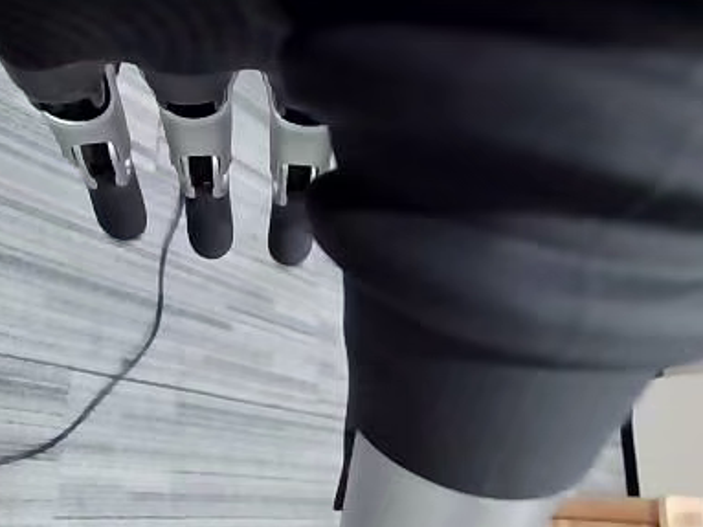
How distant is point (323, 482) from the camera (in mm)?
841

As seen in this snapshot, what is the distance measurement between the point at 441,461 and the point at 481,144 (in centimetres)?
4.7

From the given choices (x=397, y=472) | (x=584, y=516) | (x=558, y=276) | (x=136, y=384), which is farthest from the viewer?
(x=584, y=516)

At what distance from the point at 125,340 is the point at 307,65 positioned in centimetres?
67.5

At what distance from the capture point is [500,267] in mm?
63

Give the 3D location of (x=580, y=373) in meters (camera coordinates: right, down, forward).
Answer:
(0.029, 0.014, 0.071)

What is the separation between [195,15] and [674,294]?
6.8 cm

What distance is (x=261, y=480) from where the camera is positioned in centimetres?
77.0

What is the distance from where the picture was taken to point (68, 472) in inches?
22.76

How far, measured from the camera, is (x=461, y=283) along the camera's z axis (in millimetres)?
64

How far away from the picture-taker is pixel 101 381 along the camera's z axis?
2.069ft

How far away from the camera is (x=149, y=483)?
0.649 meters

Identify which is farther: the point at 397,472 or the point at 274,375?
the point at 274,375

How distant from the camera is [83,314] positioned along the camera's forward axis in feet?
2.072

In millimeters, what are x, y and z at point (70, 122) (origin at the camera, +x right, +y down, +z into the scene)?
(-64, -32, 127)

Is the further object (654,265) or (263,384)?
(263,384)

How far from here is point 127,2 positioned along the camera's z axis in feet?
0.242

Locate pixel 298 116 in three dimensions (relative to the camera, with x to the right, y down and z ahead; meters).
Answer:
(-0.012, -0.032, 0.125)

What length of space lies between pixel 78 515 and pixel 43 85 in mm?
619

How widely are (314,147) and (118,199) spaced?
71mm

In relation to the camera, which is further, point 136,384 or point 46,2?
point 136,384

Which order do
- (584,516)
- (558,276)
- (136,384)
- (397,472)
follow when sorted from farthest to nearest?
(584,516), (136,384), (397,472), (558,276)

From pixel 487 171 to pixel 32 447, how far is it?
2.105ft
